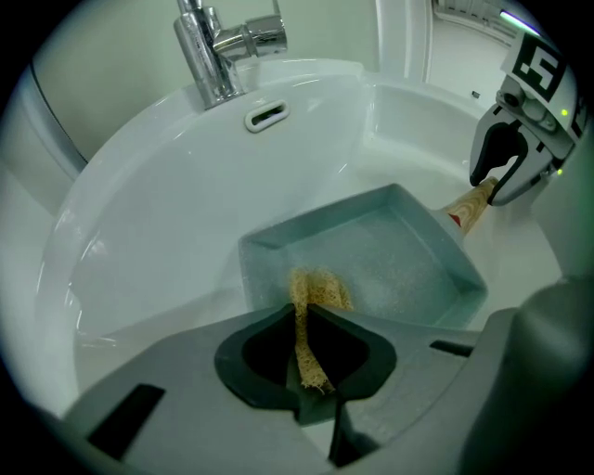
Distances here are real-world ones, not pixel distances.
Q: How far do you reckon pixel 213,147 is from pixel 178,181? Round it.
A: Approx. 4 centimeters.
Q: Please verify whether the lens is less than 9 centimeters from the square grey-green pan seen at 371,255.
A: No.
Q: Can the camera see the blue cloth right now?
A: No.
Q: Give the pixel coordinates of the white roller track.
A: I can't answer that: there isn't a white roller track in the photo.
